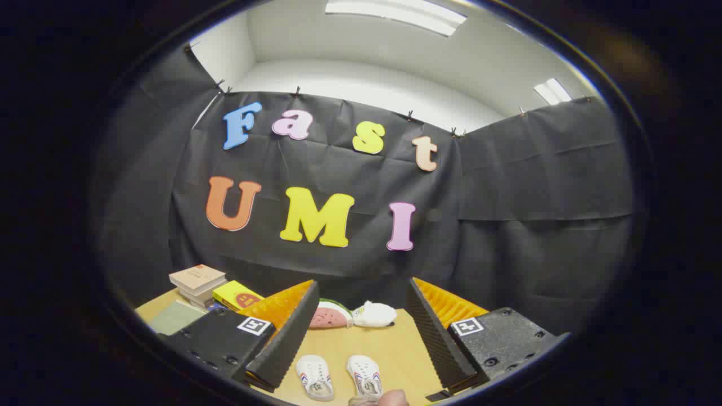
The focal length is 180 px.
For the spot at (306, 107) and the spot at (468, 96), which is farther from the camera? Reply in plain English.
In terms of distance to the camera, between the spot at (306, 107) and the spot at (468, 96) the larger belongs to the spot at (468, 96).
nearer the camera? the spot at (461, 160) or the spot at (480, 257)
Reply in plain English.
Comparing how far the spot at (461, 160) and the spot at (480, 257) are from the camera, the nearer is the spot at (480, 257).
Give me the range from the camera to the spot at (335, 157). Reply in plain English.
The spot at (335, 157) appears at a camera distance of 98.0 centimeters.
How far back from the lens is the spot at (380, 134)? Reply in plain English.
In camera coordinates, the spot at (380, 134) has a depth of 108.5 centimeters.
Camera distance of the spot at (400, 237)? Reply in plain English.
The distance between the lens and the spot at (400, 237) is 99.1 centimeters.
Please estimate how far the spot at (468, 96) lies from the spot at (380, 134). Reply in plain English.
A straight line from the spot at (468, 96) to the spot at (380, 134) would be 138.1 centimeters long.
